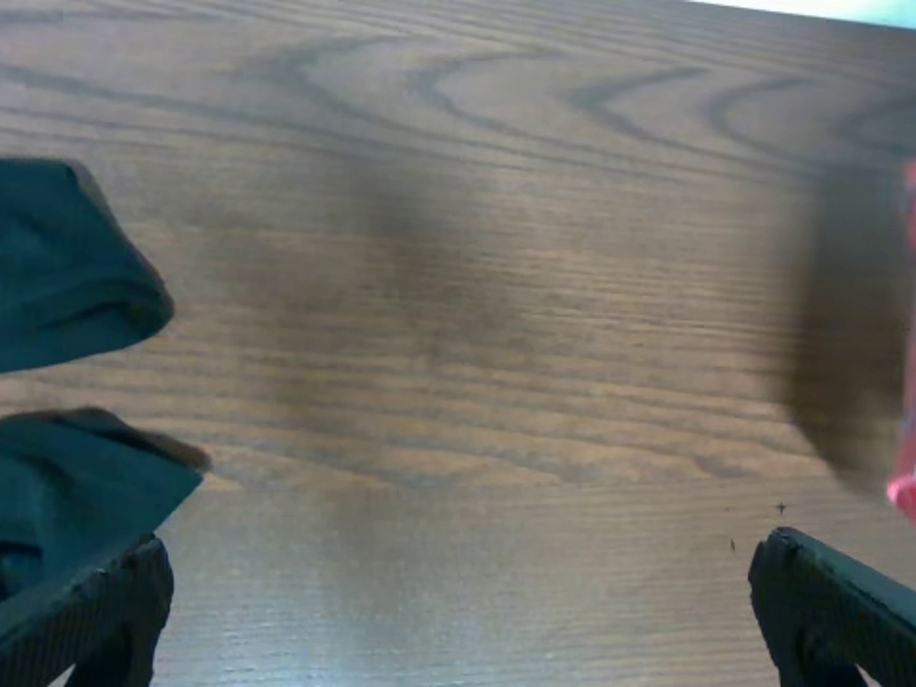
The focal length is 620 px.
> Which way, and how far, should the hand shift sideways to be centered on the dark garment at <4, 285>, in cm?
Left 21.5 cm
